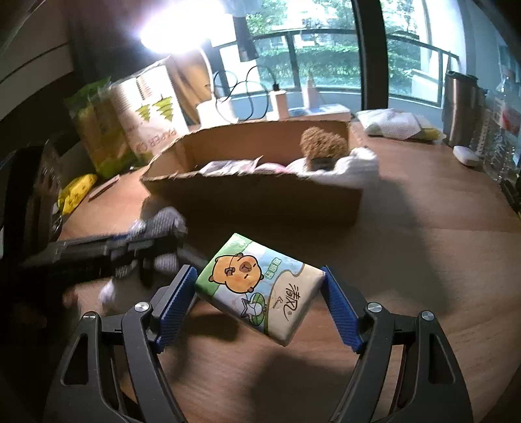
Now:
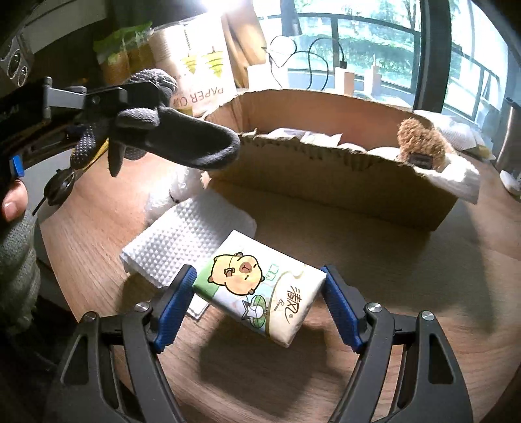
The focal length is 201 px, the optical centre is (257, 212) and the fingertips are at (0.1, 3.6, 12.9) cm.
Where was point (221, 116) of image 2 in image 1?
[166, 160]
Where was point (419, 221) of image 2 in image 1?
[335, 217]
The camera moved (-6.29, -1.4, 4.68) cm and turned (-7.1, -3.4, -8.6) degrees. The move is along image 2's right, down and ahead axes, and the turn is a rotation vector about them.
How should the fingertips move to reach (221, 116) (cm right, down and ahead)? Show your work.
Same point in image 1: (166, 160)
Lens distortion: too large to triangulate
Estimated depth ≈ 22.1 cm
Right of the camera ≈ -4.3 cm
Down from the camera ≈ -11.7 cm
Offset = (right, down, depth) - fingertips = (-4.3, -11.7, 22.1) - (0.1, 3.6, 12.9) = (-4.4, -15.3, 9.2) cm
Between the fingers? no
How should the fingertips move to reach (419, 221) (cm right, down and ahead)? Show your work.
Same point in image 1: (335, 217)
Lens distortion: too large to triangulate
Estimated depth ≈ 13.9 cm
Right of the camera ≈ 14.9 cm
Down from the camera ≈ 0.8 cm
Offset = (right, down, depth) - fingertips = (14.9, 0.8, 13.9) - (0.1, 3.6, 12.9) = (14.8, -2.8, 1.0) cm
Between the fingers? no
